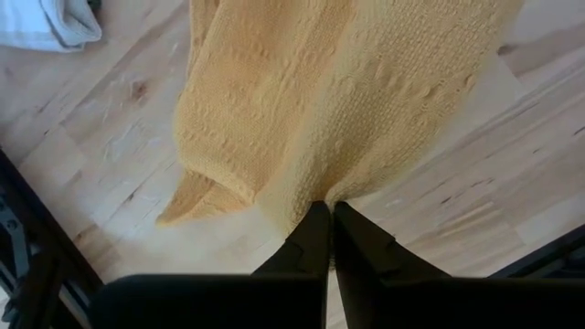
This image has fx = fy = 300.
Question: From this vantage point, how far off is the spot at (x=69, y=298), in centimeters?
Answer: 26.7

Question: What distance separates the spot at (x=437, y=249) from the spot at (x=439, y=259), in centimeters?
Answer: 0.8

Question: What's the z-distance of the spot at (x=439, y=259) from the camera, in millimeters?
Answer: 228

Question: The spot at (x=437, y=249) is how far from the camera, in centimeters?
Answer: 22.7

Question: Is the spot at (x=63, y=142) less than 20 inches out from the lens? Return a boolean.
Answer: true

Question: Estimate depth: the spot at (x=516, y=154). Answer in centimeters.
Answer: 20.8

